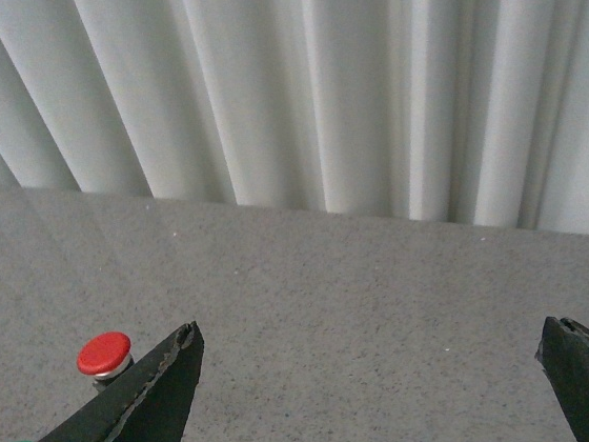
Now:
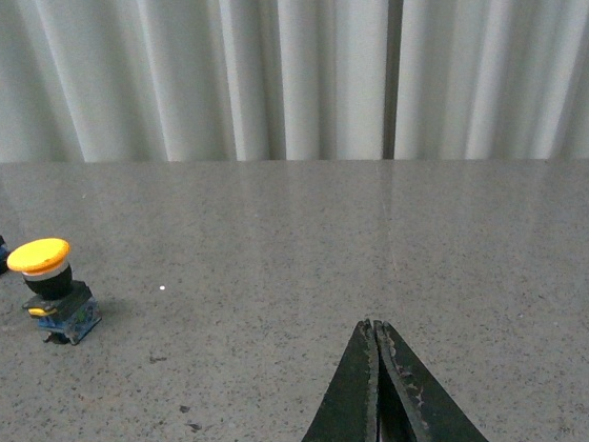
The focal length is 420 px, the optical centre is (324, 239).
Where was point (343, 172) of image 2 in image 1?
[561, 264]
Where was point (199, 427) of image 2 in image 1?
out of view
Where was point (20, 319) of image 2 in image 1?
out of view
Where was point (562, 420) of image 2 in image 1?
out of view
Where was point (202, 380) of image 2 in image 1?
out of view
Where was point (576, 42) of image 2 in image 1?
out of view
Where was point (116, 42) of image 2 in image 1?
[277, 78]
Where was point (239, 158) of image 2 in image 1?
[411, 216]
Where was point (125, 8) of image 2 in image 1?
[291, 39]
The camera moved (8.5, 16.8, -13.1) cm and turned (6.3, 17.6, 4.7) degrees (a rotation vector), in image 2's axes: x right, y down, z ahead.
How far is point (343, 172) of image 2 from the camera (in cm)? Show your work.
In image 1: (561, 264)
Lens distortion: small
Without the rotation = (561, 264) rotated by (-6.3, -17.6, -4.7) degrees = (416, 293)
Disparity in y = 293 − 172 = 121 px
Pixels from centre = 293 − 239 = 54 px
Depth = (focal length × move down − pixels from centre × move ahead) ÷ disparity = (420 × 16.8 − 54 × (-13.1)) ÷ 121 = (7056 − (-707.4)) ÷ 121 = 7763.4 ÷ 121 = 64.2 cm
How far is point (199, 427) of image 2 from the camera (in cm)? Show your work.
In image 1: out of view, so can't triangulate
Depth by eye ≈ 26.1 cm
